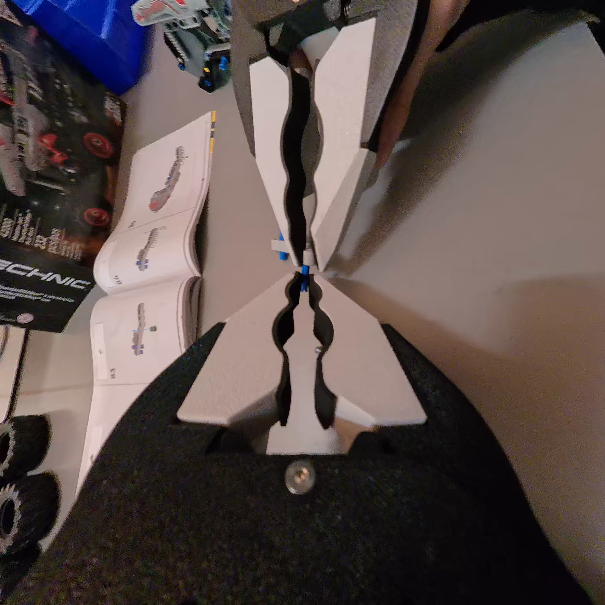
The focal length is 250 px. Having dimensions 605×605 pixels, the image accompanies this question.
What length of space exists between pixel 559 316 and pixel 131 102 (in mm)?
525

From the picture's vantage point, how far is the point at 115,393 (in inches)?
9.15

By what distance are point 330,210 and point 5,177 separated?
30.6 centimetres

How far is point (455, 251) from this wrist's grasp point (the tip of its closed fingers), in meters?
0.091

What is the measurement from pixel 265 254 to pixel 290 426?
128 millimetres

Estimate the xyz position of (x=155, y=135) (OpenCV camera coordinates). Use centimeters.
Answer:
(-18.3, -20.7, 31.5)

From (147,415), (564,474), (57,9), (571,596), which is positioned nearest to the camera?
(571,596)

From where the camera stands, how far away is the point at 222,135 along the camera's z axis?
26.2 centimetres

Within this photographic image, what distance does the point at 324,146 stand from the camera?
11.5cm

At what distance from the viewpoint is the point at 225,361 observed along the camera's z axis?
0.264ft

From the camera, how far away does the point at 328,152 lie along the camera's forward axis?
11.5 cm

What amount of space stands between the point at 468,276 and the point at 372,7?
125mm

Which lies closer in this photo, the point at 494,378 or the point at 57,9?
the point at 494,378

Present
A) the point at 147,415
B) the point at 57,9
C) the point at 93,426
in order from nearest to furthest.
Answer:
1. the point at 147,415
2. the point at 93,426
3. the point at 57,9

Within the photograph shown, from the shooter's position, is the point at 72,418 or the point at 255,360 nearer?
the point at 255,360

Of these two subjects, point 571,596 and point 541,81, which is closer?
point 571,596

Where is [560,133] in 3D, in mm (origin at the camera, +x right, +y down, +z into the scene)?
(143, -94, 141)

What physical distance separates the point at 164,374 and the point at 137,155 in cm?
36.1

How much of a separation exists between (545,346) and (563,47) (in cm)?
17.9

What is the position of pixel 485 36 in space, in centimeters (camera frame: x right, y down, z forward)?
(12.3, -18.0, 17.1)

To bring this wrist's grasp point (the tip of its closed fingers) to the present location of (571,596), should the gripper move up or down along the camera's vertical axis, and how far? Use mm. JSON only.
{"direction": "down", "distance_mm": 61}

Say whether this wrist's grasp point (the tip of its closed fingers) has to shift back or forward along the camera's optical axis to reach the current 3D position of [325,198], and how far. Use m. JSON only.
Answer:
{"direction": "back", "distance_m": 0.030}

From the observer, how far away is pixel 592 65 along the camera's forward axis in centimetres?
14.2

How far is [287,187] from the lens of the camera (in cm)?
13.3

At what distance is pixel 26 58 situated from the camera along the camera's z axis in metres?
0.260

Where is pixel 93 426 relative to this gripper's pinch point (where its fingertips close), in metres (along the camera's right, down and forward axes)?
(-0.194, 0.129, 0.083)

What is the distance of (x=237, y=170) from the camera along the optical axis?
0.788 feet
